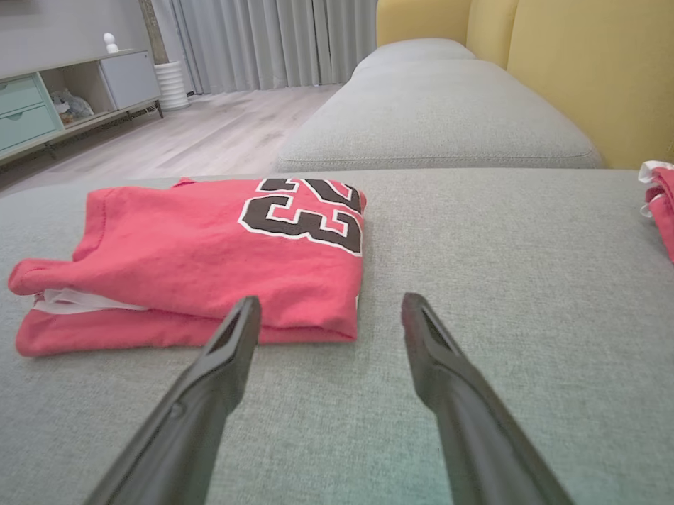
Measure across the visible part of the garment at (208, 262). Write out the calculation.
True size ≈ 21.4 cm
Edges: (11, 272), (360, 256)
Apparent size = √((360 − 11)² + (272 − 256)²) = 349 px
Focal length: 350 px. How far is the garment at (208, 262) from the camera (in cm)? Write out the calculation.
Distance = focal length × true size / apparent size = 350 × 21.4 / 349 = 21.5 cm
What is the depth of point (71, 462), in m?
0.159
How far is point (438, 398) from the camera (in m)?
0.079
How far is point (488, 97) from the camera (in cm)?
70.1
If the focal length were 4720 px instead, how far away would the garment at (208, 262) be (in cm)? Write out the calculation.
Distance = focal length × true size / apparent size = 4720 × 21.4 / 349 = 289.4 cm
